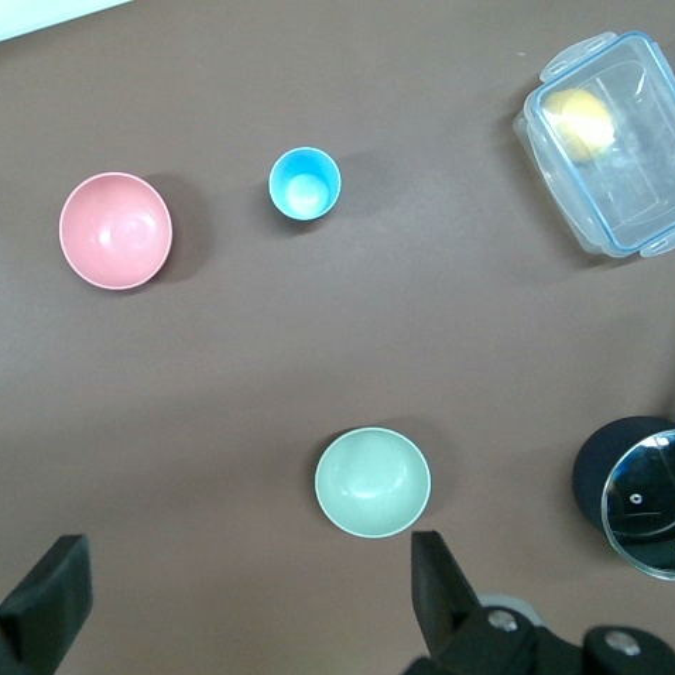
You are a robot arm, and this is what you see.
> How far does the blue bowl near (305, 180) lie from the point of view of this shot? I need it in centimetres. Round it.
65 centimetres
> Let's figure out how wide the blue bowl near (305, 180) is. I need it in centimetres. Round it.
8 centimetres
